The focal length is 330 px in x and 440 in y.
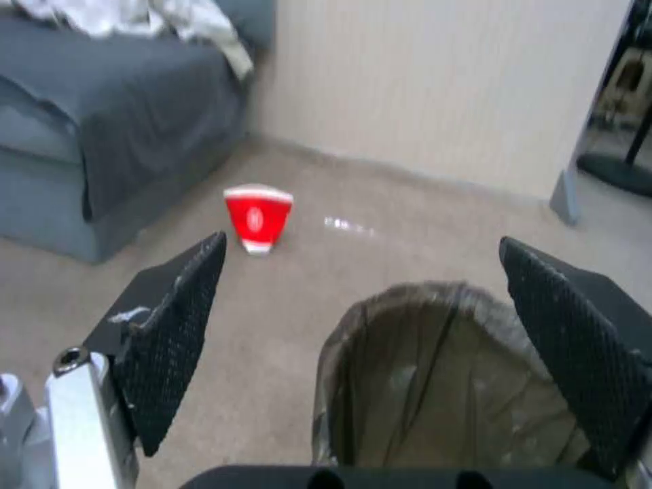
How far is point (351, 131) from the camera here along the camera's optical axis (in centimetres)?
128.4

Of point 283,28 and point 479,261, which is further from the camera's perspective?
point 283,28

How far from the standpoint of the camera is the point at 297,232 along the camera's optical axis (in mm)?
887

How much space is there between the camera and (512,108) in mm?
1185

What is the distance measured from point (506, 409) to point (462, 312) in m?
0.085

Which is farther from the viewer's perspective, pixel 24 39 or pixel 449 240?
pixel 449 240

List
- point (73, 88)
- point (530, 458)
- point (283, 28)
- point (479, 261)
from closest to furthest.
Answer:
point (530, 458), point (73, 88), point (479, 261), point (283, 28)

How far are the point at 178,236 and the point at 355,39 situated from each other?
787 millimetres

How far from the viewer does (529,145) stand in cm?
122.4

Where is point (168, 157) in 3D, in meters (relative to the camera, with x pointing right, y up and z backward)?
(-0.366, 0.154, -0.777)

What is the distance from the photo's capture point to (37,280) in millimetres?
620

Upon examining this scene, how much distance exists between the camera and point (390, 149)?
4.234 ft

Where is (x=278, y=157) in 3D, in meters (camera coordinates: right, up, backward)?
(-0.172, 0.244, -1.225)

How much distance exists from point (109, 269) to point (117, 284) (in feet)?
0.148

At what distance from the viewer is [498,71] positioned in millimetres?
1146

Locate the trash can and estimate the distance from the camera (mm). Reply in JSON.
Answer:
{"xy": [441, 380], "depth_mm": 348}

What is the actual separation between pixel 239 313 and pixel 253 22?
0.785 meters

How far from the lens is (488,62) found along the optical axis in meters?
1.141
